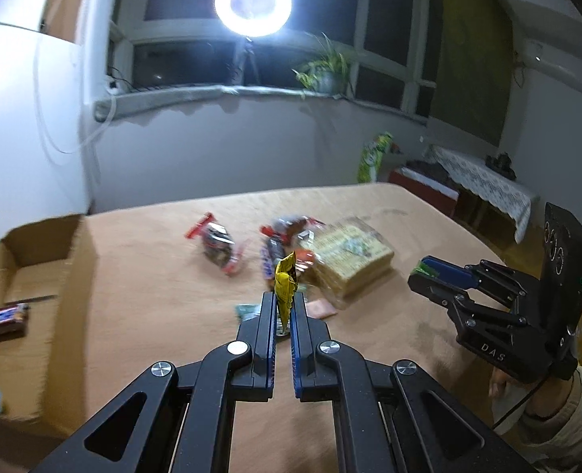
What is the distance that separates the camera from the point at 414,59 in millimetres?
1639

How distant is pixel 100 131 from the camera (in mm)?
542

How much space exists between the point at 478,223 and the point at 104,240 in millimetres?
1761

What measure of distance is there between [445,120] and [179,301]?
4.941 feet

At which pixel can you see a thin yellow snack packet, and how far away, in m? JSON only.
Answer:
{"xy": [286, 286], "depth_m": 0.117}

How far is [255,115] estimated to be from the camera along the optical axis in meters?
0.76

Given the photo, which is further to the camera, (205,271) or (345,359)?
(205,271)

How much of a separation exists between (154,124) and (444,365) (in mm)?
873

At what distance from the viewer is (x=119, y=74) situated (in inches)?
35.41

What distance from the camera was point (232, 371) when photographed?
7.0 centimetres

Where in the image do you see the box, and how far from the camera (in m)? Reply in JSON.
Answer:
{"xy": [82, 257], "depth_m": 0.200}

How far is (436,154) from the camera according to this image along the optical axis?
118.8 centimetres

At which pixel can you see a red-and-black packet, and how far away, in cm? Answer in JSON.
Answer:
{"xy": [217, 243], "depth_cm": 28.4}

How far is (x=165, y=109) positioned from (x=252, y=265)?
2.078 feet

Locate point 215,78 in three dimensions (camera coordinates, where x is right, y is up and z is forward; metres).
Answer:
(-0.456, 0.971, 1.248)

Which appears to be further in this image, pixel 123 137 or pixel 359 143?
pixel 359 143

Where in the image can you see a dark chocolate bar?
[5, 320]

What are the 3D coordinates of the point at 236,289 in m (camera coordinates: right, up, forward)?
(-0.059, -0.058, 0.260)

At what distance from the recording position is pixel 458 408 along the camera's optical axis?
1.79 inches

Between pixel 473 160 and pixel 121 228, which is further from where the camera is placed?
pixel 473 160

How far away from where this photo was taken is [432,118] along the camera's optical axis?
1066mm
